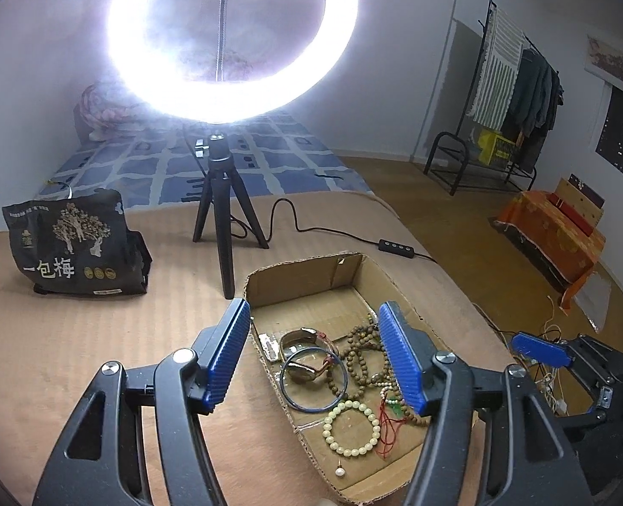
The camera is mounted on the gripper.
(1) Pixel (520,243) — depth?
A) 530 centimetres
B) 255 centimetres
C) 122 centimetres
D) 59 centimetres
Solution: C
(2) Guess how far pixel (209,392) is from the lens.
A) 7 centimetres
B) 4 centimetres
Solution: A
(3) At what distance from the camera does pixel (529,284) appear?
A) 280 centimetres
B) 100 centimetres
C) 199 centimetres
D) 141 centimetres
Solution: B
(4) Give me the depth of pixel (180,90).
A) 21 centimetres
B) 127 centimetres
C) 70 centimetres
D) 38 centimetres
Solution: A
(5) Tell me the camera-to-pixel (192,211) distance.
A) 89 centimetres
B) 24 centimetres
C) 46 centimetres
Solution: C
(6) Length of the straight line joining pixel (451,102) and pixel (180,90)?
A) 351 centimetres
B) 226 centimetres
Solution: B
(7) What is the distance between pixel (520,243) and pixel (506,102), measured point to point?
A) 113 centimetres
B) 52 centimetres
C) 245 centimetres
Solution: A
